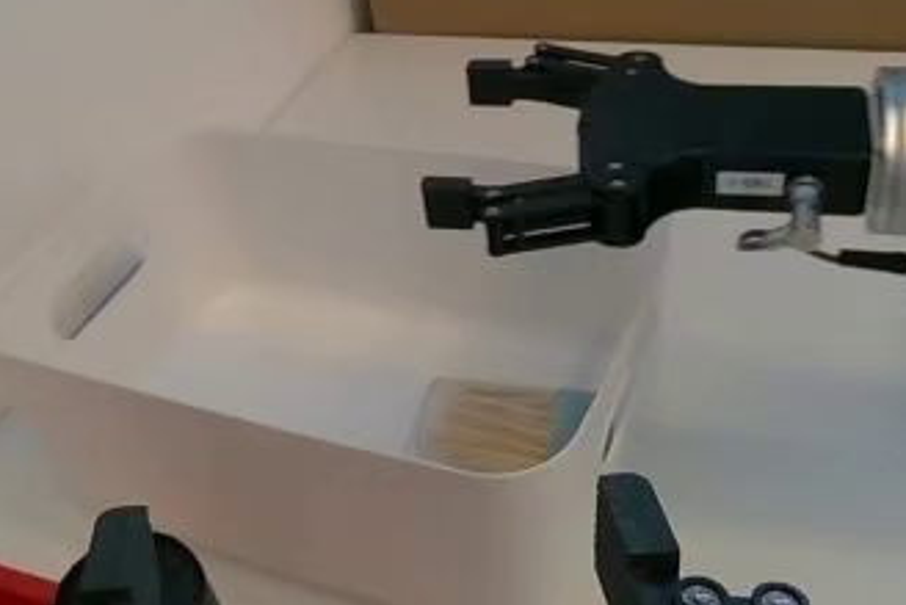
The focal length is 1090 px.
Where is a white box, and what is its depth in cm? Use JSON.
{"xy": [194, 407], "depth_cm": 43.4}
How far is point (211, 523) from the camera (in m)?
0.494
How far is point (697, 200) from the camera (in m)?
0.377
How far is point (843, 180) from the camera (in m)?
0.354
